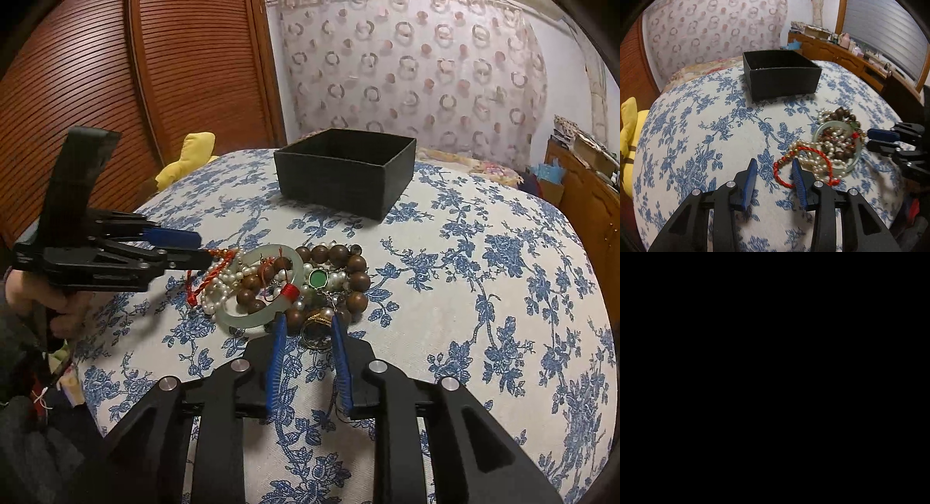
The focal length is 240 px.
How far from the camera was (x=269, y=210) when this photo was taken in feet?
0.864

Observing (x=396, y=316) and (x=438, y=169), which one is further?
(x=438, y=169)

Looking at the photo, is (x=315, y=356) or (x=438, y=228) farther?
(x=438, y=228)

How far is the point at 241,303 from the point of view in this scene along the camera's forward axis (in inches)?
6.32

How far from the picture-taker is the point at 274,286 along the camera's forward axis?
6.71 inches

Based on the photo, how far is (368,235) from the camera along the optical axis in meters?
0.211

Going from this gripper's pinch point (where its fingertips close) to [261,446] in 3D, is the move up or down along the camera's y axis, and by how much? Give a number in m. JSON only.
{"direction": "down", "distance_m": 0.060}

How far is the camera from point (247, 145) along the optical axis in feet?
3.781

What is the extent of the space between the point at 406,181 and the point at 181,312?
276 millimetres

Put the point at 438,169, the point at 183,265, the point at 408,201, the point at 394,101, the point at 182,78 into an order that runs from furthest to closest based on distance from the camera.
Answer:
1. the point at 394,101
2. the point at 182,78
3. the point at 438,169
4. the point at 408,201
5. the point at 183,265

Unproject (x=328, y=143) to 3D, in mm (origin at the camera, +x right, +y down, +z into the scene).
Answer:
(29, -171, 317)

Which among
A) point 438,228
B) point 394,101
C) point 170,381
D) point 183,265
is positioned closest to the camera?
point 170,381

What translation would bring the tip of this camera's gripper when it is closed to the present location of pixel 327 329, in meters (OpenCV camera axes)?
(0.010, 0.004, 0.013)

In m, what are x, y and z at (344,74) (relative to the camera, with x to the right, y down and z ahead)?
(0.308, -1.623, 1.582)

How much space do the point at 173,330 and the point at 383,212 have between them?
20.8 centimetres

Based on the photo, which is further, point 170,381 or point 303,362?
point 303,362

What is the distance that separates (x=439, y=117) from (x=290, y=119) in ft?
4.680

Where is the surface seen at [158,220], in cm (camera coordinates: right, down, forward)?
(-22.0, -6.0, 29.5)

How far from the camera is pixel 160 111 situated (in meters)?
0.646

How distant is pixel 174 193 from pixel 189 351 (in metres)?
0.325

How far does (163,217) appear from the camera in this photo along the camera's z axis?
0.981ft

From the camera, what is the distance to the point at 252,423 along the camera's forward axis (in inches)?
4.15

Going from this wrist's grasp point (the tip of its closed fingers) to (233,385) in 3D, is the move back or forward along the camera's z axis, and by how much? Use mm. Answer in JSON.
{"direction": "back", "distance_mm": 64}

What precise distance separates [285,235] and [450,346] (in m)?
0.169

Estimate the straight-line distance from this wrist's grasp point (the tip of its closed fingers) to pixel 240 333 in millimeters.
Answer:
53

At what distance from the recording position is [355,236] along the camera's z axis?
213mm

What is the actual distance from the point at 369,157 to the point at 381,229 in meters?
0.145
